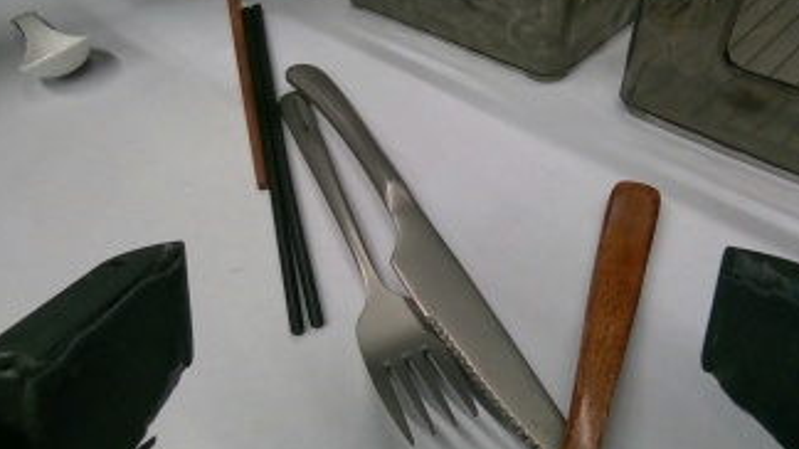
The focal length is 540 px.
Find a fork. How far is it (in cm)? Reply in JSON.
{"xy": [405, 351], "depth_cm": 16.0}
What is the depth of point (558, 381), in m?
0.15
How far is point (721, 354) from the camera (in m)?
0.08
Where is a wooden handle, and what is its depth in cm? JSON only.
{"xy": [630, 223], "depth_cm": 17.3}
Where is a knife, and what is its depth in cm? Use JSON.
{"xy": [459, 317], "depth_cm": 16.3}
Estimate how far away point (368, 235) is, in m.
0.20
